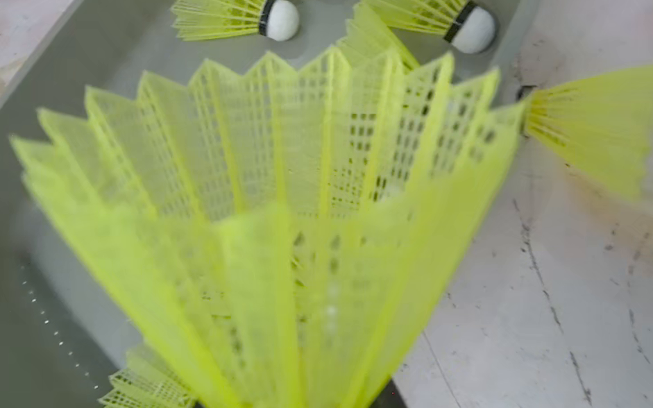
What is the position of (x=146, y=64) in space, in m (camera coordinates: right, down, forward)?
(-0.136, -0.098, 0.331)

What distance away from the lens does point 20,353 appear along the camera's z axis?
0.271 meters

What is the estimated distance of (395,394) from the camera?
0.091 metres

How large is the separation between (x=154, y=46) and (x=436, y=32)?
0.672ft

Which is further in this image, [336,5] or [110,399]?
[336,5]

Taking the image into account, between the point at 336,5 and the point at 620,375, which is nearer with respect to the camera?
the point at 620,375

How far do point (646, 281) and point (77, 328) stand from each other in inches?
12.35

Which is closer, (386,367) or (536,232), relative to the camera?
(386,367)

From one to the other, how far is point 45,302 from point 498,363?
0.269 meters

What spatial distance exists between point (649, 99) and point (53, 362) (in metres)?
0.333

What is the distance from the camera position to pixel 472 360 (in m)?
0.251

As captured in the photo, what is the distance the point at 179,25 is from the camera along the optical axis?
0.291 m

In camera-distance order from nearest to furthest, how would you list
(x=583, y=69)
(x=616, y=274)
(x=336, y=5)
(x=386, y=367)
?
(x=386, y=367)
(x=616, y=274)
(x=583, y=69)
(x=336, y=5)

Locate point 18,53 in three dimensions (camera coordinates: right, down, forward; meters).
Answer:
(-0.263, -0.120, 0.365)

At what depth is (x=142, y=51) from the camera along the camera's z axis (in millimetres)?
330

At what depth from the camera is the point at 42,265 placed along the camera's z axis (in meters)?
0.308

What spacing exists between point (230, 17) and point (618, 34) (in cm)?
23.4

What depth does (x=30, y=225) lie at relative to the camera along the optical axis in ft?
1.027

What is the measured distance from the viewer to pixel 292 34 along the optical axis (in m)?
0.301

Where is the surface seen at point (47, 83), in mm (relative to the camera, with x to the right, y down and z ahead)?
(-185, -74, 288)

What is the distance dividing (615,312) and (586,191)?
0.184 feet

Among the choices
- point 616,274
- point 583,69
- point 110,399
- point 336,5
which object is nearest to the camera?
point 110,399

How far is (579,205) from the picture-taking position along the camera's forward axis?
10.15 inches
